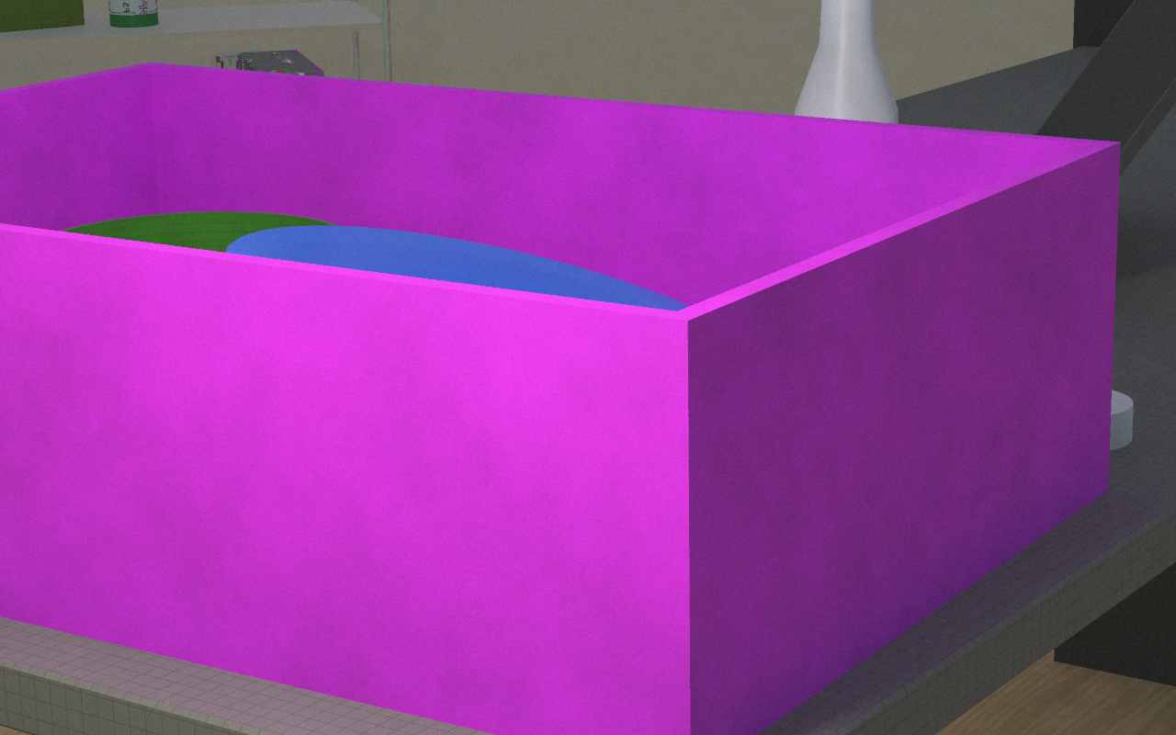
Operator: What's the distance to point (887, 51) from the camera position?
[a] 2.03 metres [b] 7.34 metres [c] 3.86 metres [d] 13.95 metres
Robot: [c]
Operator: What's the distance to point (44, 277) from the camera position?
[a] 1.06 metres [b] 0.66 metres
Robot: [a]
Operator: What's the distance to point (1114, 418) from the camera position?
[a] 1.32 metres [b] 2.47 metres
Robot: [a]
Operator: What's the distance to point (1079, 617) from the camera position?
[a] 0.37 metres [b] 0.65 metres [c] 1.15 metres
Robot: [c]
